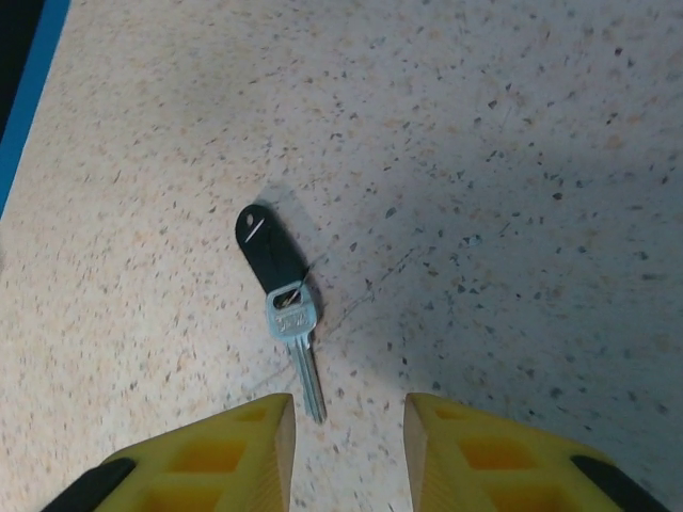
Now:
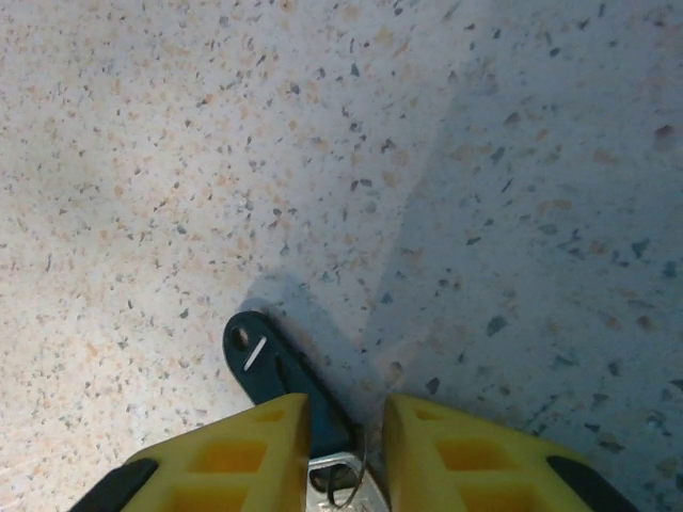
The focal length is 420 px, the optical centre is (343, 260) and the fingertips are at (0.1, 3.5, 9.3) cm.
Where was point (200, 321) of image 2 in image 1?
[222, 214]
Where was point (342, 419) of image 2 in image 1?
[299, 268]
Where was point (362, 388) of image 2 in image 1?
[314, 250]
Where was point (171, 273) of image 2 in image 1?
[209, 184]
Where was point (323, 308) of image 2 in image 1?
[301, 204]
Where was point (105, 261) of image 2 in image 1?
[162, 176]
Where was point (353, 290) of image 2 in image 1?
[320, 195]
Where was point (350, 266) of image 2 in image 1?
[321, 180]
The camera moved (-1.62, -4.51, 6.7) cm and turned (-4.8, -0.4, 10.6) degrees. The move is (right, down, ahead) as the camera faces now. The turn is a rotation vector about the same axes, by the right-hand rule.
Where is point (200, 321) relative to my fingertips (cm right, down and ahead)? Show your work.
Same point in image 1: (222, 214)
Lens distortion: small
Without the rotation = (222, 214) rotated by (4.8, 0.4, -10.6) degrees = (214, 201)
Shift in y = 201 - 321 = -120 px
Pixels from centre = 201 - 260 = -59 px
Depth = (focal length * move down - pixels from centre * move ahead) / shift = (420 * (-4.51) - (-59) * 6.7) / (-120) = (-1894.2 - (-395.3)) / (-120) = -1498.9 / (-120) = 12.5 cm
Right of the camera = (x - centre x) * depth / focal length = (200 - 343) * 12.5 / 420 = -4.3 cm
Down from the camera = (y - centre y) * depth / focal length = (321 - 260) * 12.5 / 420 = 1.8 cm
From the fingertips = (right, down, depth) - fingertips = (-4.3, 1.8, 12.5) - (0.1, 3.5, 9.3) = (-4.4, -1.7, 3.2) cm
Between the fingers? no
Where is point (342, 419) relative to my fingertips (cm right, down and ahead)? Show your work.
Same point in image 1: (299, 268)
Lens distortion: small
Without the rotation = (299, 268) rotated by (4.8, 0.4, -10.6) degrees = (301, 241)
Shift in y = 241 - 419 = -178 px
Pixels from centre = 241 - 260 = -19 px
Depth = (focal length * move down - pixels from centre * move ahead) / shift = (420 * (-4.51) - (-19) * 6.7) / (-178) = (-1894.2 - (-127.3)) / (-178) = -1766.9 / (-178) = 9.9 cm
Right of the camera = (x - centre x) * depth / focal length = (342 - 343) * 9.9 / 420 = 0.0 cm
Down from the camera = (y - centre y) * depth / focal length = (419 - 260) * 9.9 / 420 = 3.7 cm
From the fingertips = (right, down, depth) - fingertips = (0.0, 3.7, 9.9) - (0.1, 3.5, 9.3) = (-0.1, 0.2, 0.6) cm
Between the fingers? yes
